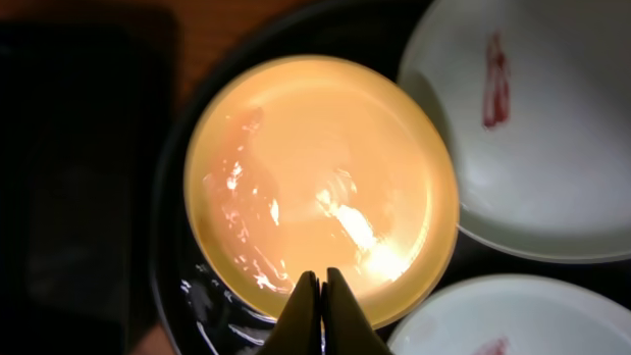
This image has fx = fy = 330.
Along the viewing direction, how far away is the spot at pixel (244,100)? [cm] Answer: Approximately 22.0 centimetres
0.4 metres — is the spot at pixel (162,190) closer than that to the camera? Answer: Yes
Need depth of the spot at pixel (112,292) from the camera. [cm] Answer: Approximately 28.4 centimetres
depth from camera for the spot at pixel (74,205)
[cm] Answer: Approximately 28.6 centimetres
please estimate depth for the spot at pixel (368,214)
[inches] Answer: Approximately 8.9 inches
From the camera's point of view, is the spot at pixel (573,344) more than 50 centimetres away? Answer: No
